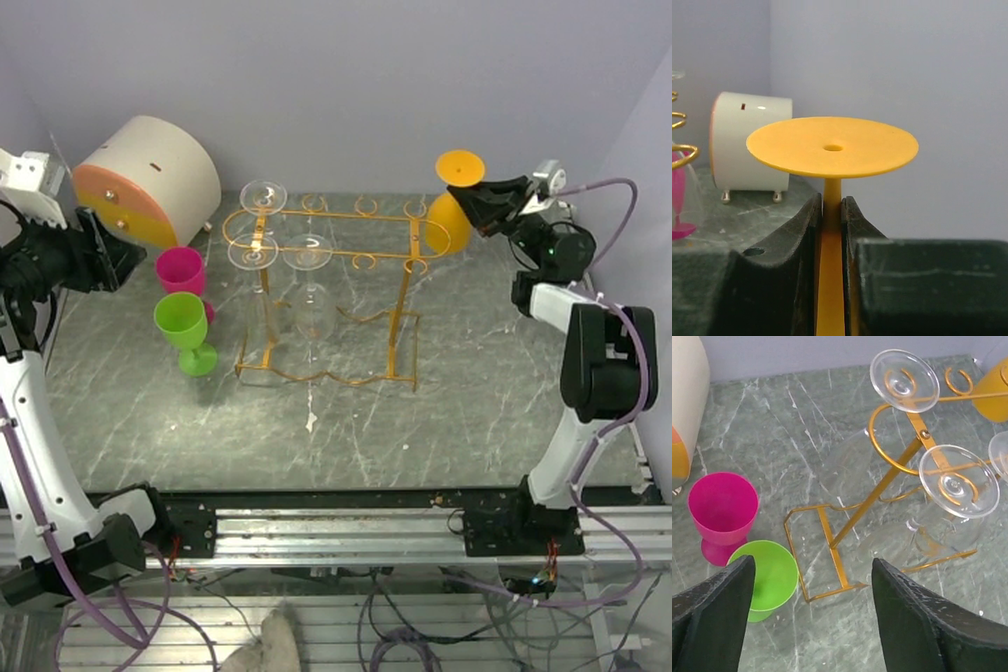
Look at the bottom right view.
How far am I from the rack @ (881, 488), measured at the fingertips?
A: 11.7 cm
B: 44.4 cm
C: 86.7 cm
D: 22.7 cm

D

